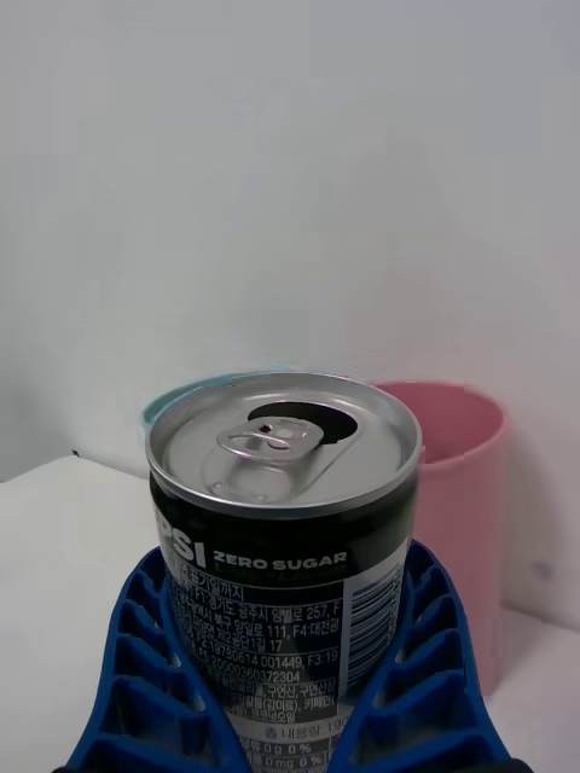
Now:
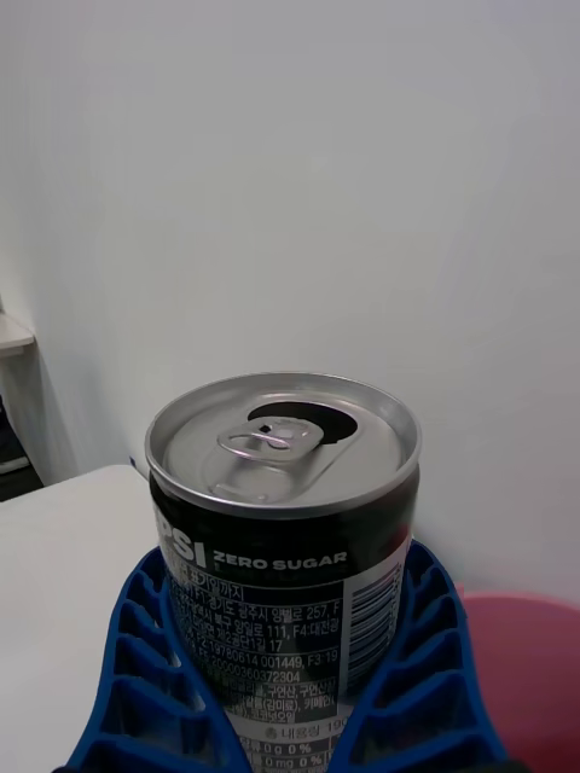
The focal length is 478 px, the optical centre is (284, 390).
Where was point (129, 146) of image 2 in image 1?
[43, 167]
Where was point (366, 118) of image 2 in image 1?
[229, 122]
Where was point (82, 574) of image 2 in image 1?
[54, 530]
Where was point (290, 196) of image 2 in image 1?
[186, 181]
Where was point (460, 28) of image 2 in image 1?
[272, 66]
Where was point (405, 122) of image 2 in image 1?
[252, 121]
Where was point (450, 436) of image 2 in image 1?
[315, 311]
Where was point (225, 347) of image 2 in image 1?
[151, 309]
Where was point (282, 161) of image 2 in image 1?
[176, 157]
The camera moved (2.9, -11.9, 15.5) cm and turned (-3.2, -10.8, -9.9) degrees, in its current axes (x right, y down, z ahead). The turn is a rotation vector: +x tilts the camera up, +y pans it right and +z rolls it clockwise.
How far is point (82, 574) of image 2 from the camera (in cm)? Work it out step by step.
In image 1: (54, 530)
Lens distortion: small
Without the rotation = (54, 530) rotated by (3.2, 10.8, 9.9) degrees = (142, 462)
Shift in y = 462 - 574 = -112 px
Pixels from centre = 462 - 390 = 72 px
Depth = (focal length * move down - pixels from centre * move ahead) / shift = (478 * (-11.9) - 72 * 15.5) / (-112) = (-5688.2 - 1116) / (-112) = -6804.2 / (-112) = 60.8 cm
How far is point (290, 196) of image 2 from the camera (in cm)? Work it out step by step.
In image 1: (186, 181)
Lens distortion: small
Without the rotation = (186, 181) rotated by (3.2, 10.8, 9.9) degrees = (316, 145)
Shift in y = 145 - 196 = -51 px
Pixels from centre = 145 - 390 = -245 px
Depth = (focal length * move down - pixels from centre * move ahead) / shift = (478 * (-11.9) - (-245) * 15.5) / (-51) = (-5688.2 - (-3797.5)) / (-51) = -1890.7 / (-51) = 37.1 cm
